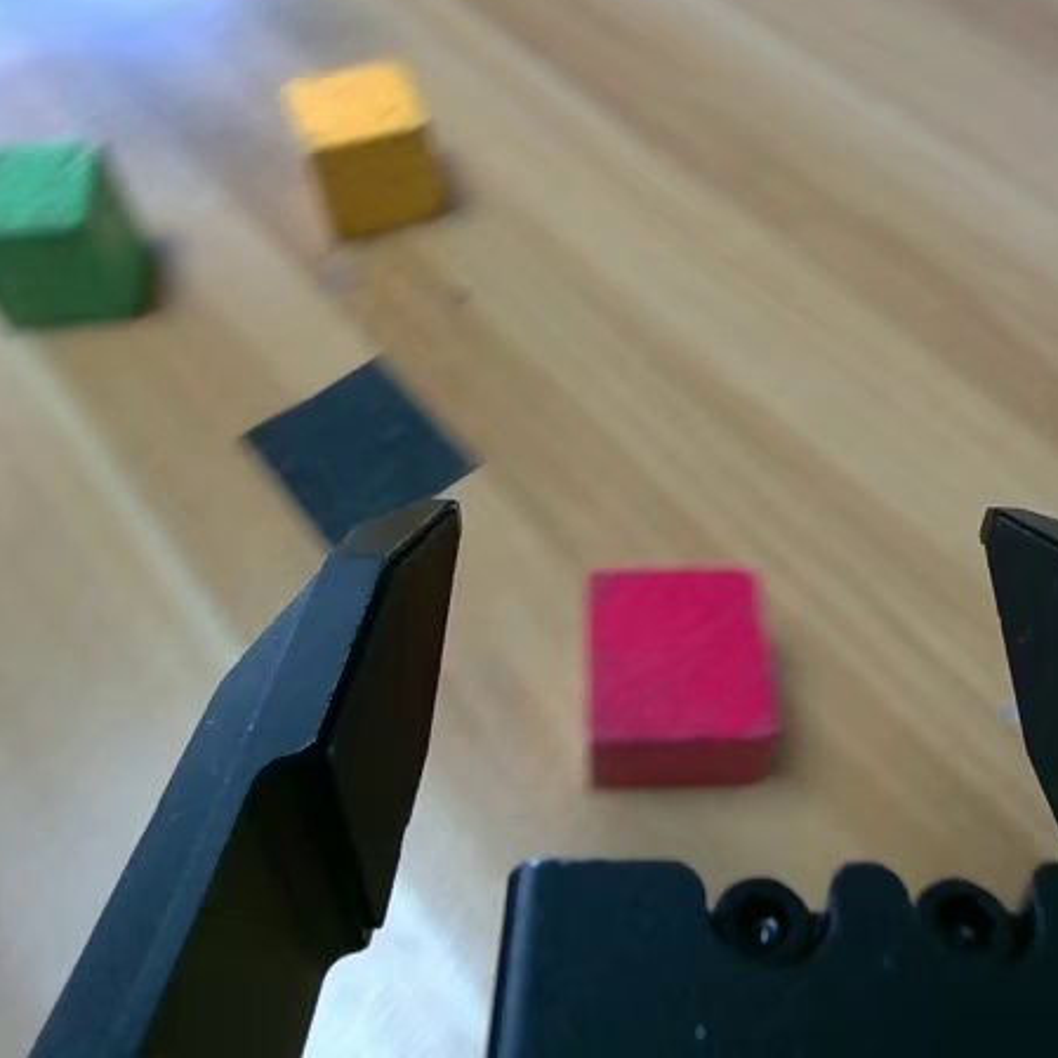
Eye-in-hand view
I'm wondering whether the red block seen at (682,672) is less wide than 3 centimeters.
No
